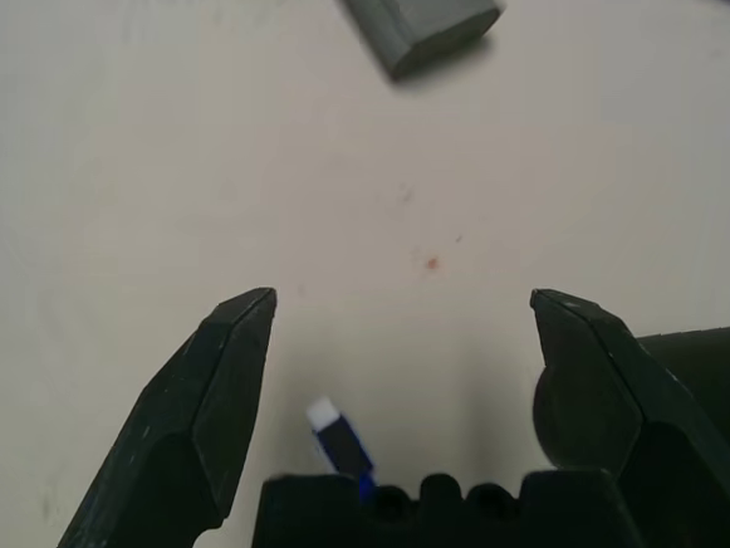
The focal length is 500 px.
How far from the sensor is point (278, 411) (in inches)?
7.73

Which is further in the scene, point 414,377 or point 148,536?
point 414,377

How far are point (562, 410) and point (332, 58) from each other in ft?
0.579

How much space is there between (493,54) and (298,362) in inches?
6.92

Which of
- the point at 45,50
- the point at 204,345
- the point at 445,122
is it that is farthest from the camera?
the point at 445,122

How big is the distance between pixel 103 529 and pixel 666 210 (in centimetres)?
28.6

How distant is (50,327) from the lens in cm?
17.6

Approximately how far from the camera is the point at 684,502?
7.6 cm

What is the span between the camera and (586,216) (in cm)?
25.0

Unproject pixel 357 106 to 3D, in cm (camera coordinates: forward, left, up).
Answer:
(22.1, 0.3, 7.5)

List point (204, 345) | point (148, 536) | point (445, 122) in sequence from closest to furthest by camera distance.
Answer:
point (148, 536) < point (204, 345) < point (445, 122)

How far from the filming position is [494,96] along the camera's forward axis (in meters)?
0.243

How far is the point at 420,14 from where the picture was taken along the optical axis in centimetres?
21.0

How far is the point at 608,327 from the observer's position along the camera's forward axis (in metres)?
0.101

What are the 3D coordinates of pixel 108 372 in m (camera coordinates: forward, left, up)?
(0.180, 0.094, -0.036)

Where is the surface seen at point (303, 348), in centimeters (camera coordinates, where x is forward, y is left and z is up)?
(20.2, 2.5, -3.0)

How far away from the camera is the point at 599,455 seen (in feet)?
0.307

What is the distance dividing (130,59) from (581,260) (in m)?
0.221

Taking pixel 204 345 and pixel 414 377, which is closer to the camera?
pixel 204 345

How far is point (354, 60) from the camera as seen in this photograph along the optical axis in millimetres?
223

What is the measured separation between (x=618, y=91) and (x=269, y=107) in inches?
7.32

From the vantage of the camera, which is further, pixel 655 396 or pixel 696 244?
pixel 696 244

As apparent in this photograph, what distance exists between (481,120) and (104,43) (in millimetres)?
167
